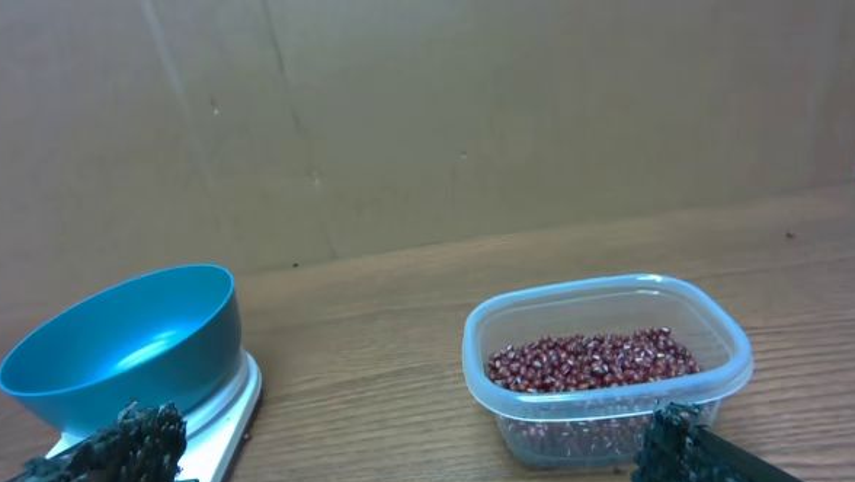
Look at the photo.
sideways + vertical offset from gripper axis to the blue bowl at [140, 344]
Left 25.4 cm, then down 17.7 cm.

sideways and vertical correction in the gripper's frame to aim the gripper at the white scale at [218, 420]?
Left 15.1 cm, then down 18.7 cm.

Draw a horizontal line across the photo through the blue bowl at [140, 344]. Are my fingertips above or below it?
Below.

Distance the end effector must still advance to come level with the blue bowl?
28.4 cm.

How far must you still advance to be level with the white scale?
20.1 cm.

